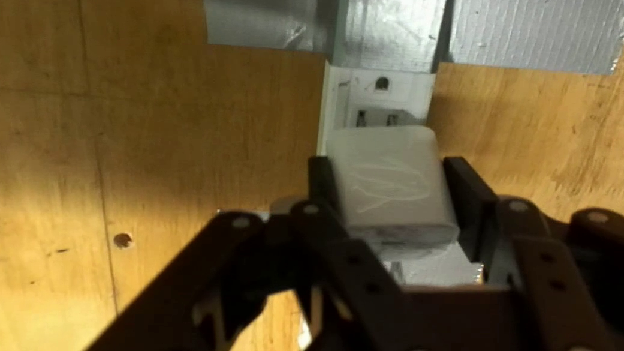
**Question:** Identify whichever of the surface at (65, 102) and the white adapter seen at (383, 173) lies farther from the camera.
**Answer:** surface at (65, 102)

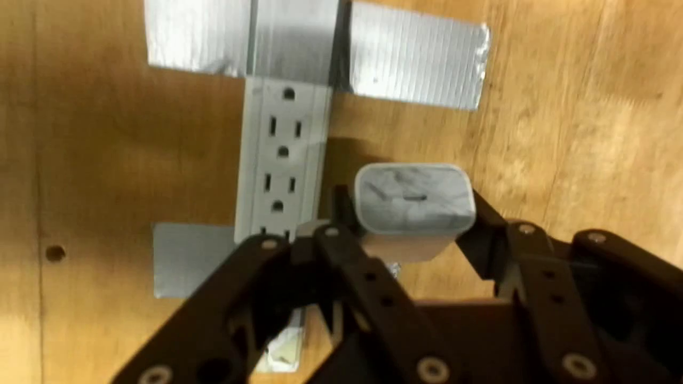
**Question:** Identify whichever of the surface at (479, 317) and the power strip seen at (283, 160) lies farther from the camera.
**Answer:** power strip seen at (283, 160)

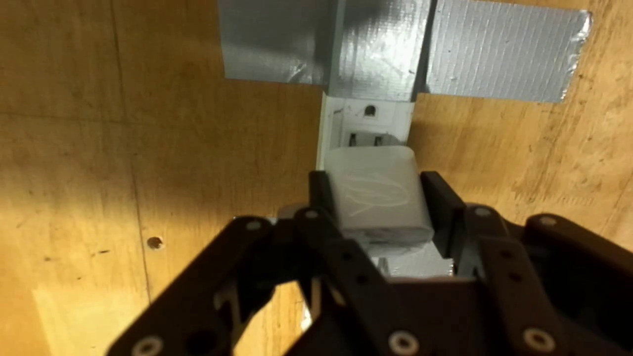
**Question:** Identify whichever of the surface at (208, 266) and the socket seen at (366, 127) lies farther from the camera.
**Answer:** socket seen at (366, 127)

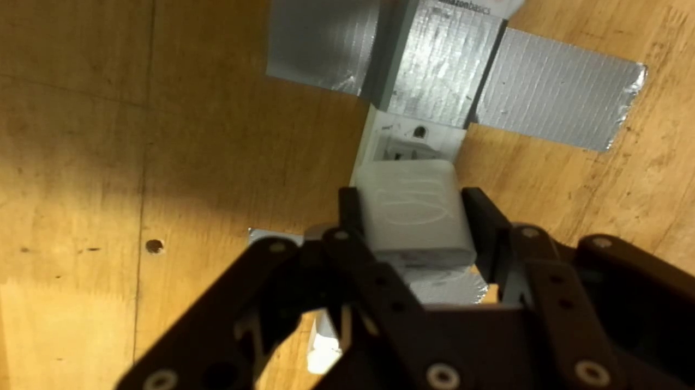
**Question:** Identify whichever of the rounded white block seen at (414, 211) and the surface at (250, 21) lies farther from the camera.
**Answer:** surface at (250, 21)

